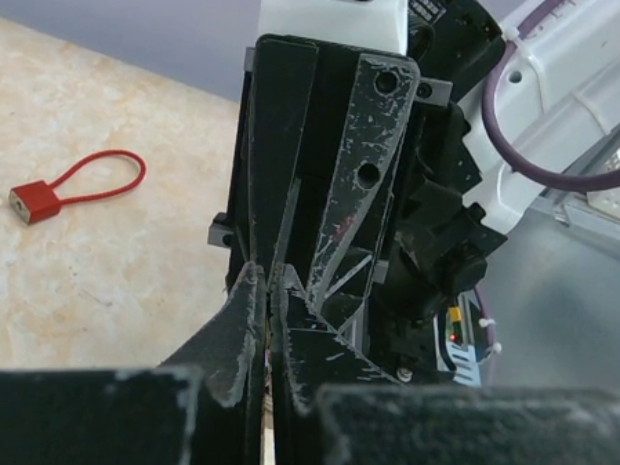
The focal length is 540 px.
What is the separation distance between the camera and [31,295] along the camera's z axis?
412 millimetres

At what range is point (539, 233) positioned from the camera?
2.449 ft

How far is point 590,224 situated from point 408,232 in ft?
1.611

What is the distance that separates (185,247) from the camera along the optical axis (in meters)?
0.505

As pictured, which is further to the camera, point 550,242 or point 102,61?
point 550,242

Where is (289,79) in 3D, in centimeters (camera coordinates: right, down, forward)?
(-0.8, -5.4, 18.8)

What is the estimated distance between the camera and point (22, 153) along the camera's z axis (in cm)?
50.6

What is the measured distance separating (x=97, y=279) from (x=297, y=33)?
12.54 inches

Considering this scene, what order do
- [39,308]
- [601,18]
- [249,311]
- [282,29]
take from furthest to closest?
[39,308], [601,18], [282,29], [249,311]

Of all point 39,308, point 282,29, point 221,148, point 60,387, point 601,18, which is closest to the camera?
point 60,387

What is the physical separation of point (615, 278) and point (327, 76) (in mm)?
683

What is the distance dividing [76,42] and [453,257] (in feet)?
1.907

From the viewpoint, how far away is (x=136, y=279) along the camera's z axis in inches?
18.09

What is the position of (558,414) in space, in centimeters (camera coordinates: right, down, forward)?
(1.5, 1.1, 3.4)

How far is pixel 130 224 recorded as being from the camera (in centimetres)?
49.8

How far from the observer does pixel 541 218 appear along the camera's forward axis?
2.556 ft

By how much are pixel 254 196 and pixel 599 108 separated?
0.292 metres

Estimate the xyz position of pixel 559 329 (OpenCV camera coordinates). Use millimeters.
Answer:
(277, 107, 627)

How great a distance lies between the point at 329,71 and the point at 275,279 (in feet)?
0.305

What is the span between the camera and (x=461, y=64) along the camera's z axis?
27.2 cm

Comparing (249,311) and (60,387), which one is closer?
(60,387)

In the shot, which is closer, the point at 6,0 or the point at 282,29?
the point at 282,29

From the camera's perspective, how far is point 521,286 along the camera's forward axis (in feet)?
2.151
